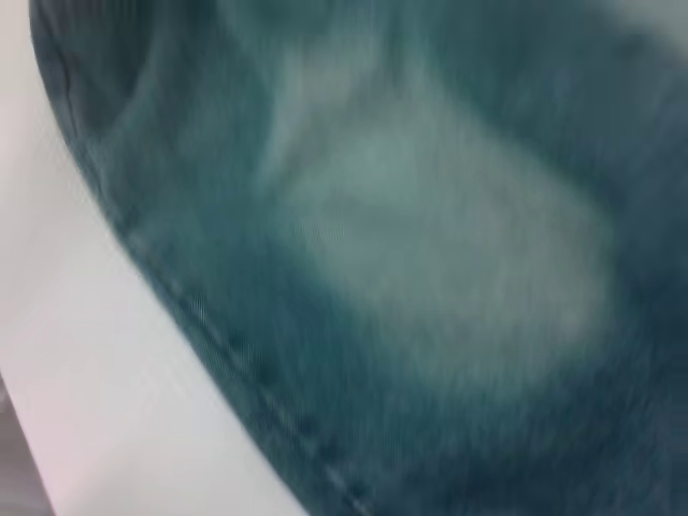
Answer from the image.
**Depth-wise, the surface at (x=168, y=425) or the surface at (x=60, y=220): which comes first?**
The surface at (x=168, y=425)

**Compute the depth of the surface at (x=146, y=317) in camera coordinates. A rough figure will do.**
~32 cm

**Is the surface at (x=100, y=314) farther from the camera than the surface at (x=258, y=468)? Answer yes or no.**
Yes

